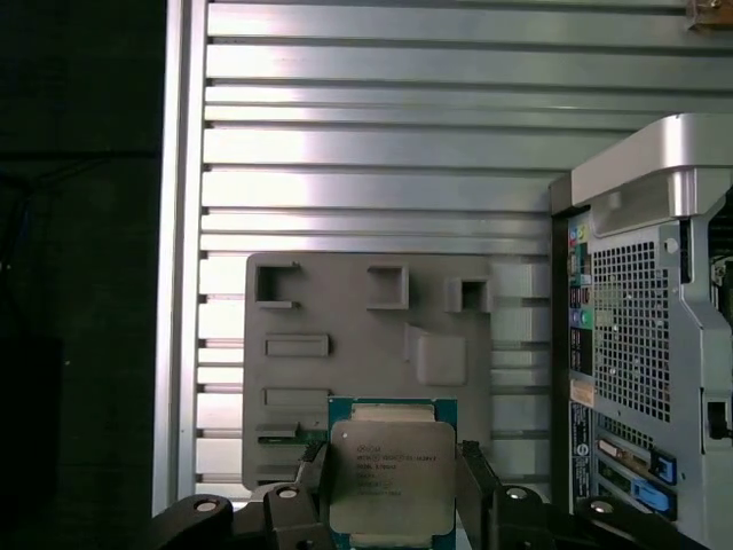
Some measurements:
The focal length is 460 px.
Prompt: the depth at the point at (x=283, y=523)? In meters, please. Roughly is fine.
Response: 0.10 m

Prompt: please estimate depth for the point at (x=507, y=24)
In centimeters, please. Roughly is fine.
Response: 42 cm

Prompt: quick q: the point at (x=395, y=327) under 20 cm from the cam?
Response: no

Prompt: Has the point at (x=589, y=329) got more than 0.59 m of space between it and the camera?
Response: no

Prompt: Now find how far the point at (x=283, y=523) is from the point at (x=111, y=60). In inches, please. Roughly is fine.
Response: 59 in

